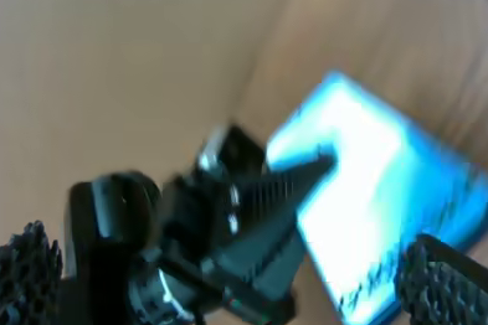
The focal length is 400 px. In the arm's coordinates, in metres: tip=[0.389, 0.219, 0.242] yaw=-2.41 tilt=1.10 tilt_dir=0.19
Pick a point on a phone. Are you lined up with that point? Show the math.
Phone: at (404, 190)
Where the gripper would land if lowered straight down: (487, 207)
Offset right in the image: about -0.033 m
Offset up in the image: about 0.002 m
Image right, in the arm's axes = (cos(yaw), sin(yaw)) = (cos(-2.41), sin(-2.41)) = (-0.744, -0.668)
Image up, in the arm's axes = (-sin(yaw), cos(yaw)) = (0.668, -0.744)
Move = offset right * image right + offset up * image up = -0.033 * (-0.744, -0.668) + 0.002 * (0.668, -0.744) = (0.026, 0.021) m
New position = tip + move = (0.389, 0.219) + (0.026, 0.021) = (0.415, 0.240) m
Distance to move = sqrt(0.026^2 + 0.021^2) = 0.033 m
Lined up (within 0.02 m)? 0.033 >= 0.02, so no
